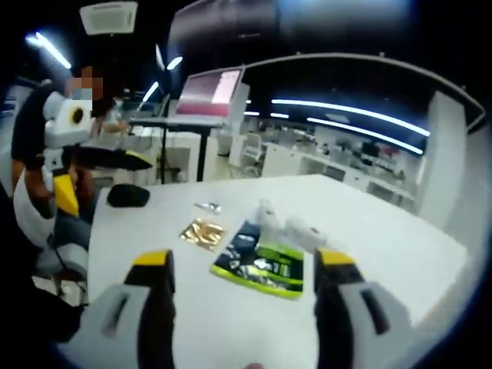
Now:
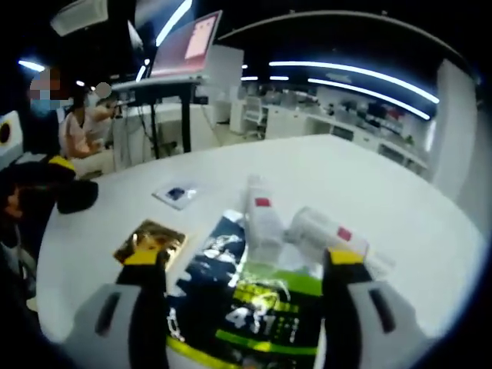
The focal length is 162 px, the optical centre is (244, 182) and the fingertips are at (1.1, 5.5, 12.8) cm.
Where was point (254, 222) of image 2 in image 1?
[267, 220]
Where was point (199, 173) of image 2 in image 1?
[224, 196]
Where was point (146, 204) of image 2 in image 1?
[192, 209]
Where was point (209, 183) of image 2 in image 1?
[233, 202]
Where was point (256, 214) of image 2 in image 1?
[268, 217]
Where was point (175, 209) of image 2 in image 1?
[214, 213]
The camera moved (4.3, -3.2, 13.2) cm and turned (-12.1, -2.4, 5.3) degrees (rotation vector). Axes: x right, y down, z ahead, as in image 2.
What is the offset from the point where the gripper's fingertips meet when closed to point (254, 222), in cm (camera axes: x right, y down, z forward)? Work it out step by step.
Same point in image 1: (267, 220)
Lens distortion: small
Corrected for the turn = (267, 220) rotated by (12.1, 2.4, -5.3) degrees = (275, 183)
Shift in y = 183 − 222 = -39 px
Pixels from centre = 183 − 182 = 1 px
Depth = (focal length × move down − pixels from centre × move ahead) / shift = (162 × (-3.2) − 1 × 13.2) / (-39) = (-518.4 − 13.2) / (-39) = -531.6 / (-39) = 13.6 cm
Right of the camera = (x − centre x) × depth / focal length = (254 − 244) × 13.6 / 162 = 0.8 cm
Down from the camera = (y − centre y) × depth / focal length = (222 − 182) × 13.6 / 162 = 3.4 cm
From the fingertips = (right, down, depth) − fingertips = (0.8, 3.4, 13.6) − (1.1, 5.5, 12.8) = (-0.3, -2.1, 0.8) cm
Would the fingertips close on that exact spot? no
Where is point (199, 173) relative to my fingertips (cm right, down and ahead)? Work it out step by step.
Same point in image 1: (224, 196)
Lens distortion: small
Corrected for the turn = (224, 196) rotated by (12.1, 2.4, -5.3) degrees = (231, 163)
Shift in x = 231 − 199 = 32 px
Pixels from centre = 231 − 244 = -13 px
Depth = (focal length × move right − pixels from centre × move ahead) / shift = (162 × 4.3 − (-13) × 13.2) / 32 = (696.6 − (-171.6)) / 32 = 868.2 / 32 = 27.1 cm
Right of the camera ≈ -7.8 cm
Down from the camera ≈ -1.5 cm
From the fingertips = (right, down, depth) − fingertips = (-7.8, -1.5, 27.1) − (1.1, 5.5, 12.8) = (-8.9, -7.0, 14.3) cm
Would the fingertips close on that exact spot? no
